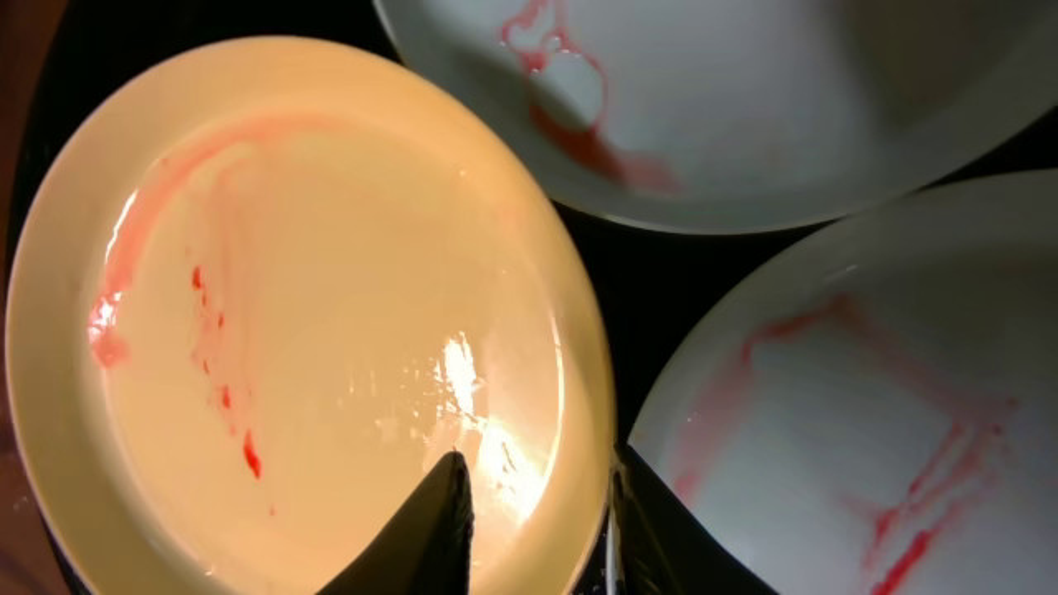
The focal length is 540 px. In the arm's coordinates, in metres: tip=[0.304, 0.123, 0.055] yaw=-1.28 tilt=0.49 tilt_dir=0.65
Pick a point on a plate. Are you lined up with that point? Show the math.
Plate: pixel (303, 314)
Where the gripper would land: (555, 435)
Offset right in the picture ≈ -0.076 m
Offset up in the picture ≈ 0.030 m
Picture right, in the arm's axes = (cos(yaw), sin(yaw)) = (cos(-1.28), sin(-1.28)) = (0.287, -0.958)
Picture up, in the arm's axes = (-sin(yaw), cos(yaw)) = (0.958, 0.287)
Move = offset right · picture right + offset up · picture up = -0.076 · (0.287, -0.958) + 0.030 · (0.958, 0.287) = (0.007, 0.081) m
Target = tip + move = (0.304, 0.123) + (0.007, 0.081) = (0.311, 0.204) m
Length of the move = √(0.007² + 0.081²) = 0.081 m
Lined up (within 0.02 m)? 0.081 ≥ 0.02, so no
